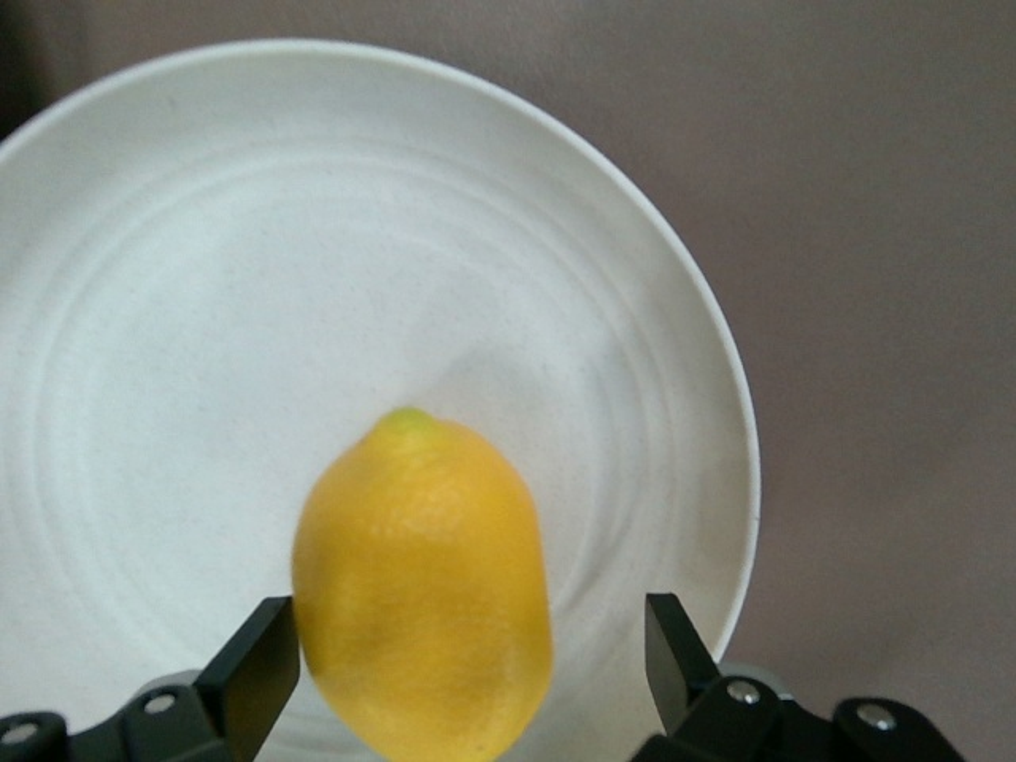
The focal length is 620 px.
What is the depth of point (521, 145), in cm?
14.7
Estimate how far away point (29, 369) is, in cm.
16.0
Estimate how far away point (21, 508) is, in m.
0.17
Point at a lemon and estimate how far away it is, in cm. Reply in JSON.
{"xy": [423, 605], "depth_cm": 13.7}
